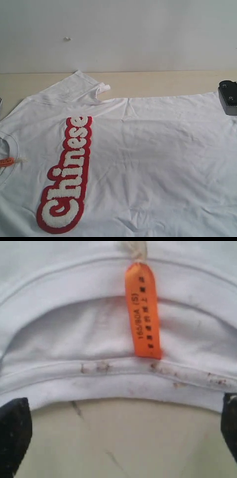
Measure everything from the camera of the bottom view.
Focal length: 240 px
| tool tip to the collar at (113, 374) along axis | 3cm. |
